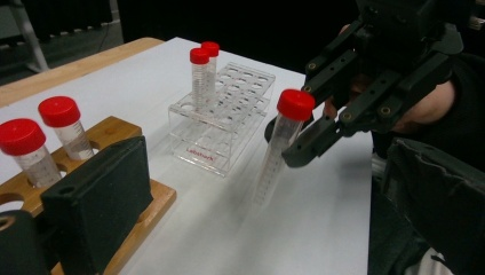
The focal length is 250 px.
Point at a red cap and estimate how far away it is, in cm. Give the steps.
Location: (22, 136)
Opposite edges: (22, 118), (22, 154)
Span in pixels = 154 − 118 = 36 px
Physical span ≈ 2.1 cm
Depth = focal length × physical span / span in pixels = 250 × 2.1 / 36 = 14.6 cm
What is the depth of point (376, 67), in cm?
17.6
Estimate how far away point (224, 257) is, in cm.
22.8
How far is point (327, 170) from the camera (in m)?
0.335
